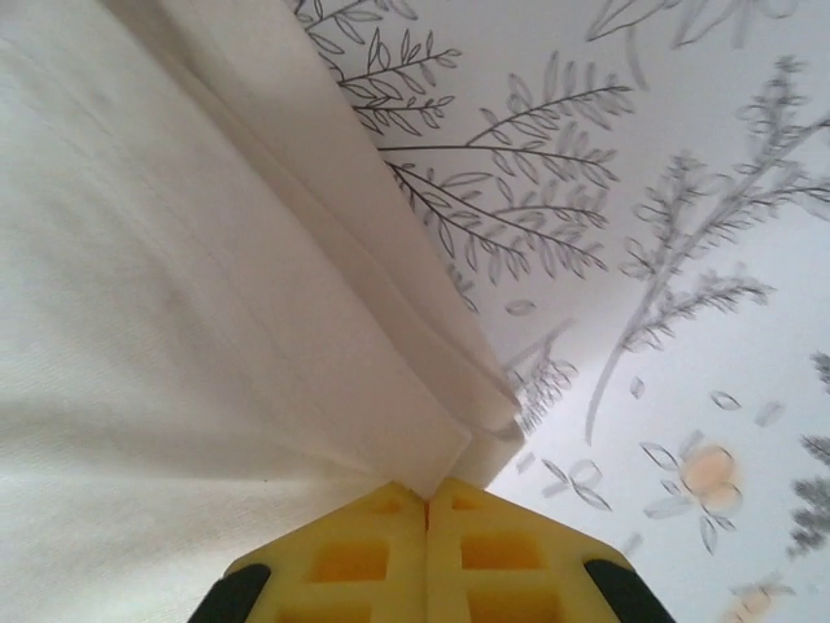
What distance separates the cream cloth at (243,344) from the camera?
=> 9.9 centimeters
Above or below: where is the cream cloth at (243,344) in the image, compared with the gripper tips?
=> Above
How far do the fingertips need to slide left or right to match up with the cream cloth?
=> Left: 3.5 centimeters
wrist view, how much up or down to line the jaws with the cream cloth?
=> Up: 2.4 centimeters
